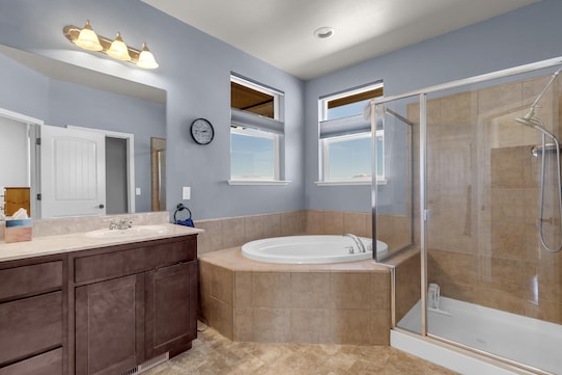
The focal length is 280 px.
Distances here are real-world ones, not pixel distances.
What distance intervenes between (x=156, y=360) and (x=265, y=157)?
2359 millimetres

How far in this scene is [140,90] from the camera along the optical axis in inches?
87.0

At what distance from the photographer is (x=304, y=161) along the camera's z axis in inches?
150

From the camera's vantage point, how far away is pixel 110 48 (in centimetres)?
200

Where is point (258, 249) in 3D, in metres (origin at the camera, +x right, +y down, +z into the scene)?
(-0.23, 0.61, 2.74)

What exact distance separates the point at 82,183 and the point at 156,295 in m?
0.93

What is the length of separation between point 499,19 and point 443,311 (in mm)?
2494

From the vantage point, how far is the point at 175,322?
184cm

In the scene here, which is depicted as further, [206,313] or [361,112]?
[361,112]

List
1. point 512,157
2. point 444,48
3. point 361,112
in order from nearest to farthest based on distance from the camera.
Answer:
point 512,157 < point 444,48 < point 361,112

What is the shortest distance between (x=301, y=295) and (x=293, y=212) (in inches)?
63.1

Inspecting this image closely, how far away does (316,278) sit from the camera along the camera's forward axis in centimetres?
208

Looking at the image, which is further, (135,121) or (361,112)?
(361,112)

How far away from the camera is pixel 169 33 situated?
2405 millimetres

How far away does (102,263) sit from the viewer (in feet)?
4.94

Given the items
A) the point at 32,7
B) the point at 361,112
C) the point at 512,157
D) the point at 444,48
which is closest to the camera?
the point at 32,7

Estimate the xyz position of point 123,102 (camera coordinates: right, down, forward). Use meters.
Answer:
(-1.22, -0.66, 2.11)

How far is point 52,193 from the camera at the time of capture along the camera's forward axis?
1.73 m

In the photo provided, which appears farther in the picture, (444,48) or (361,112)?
(361,112)

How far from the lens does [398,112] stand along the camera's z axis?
2.47 meters

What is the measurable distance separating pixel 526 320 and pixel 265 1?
10.3 feet

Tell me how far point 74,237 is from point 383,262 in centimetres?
218

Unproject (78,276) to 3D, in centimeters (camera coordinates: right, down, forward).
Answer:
(-107, 47, 142)
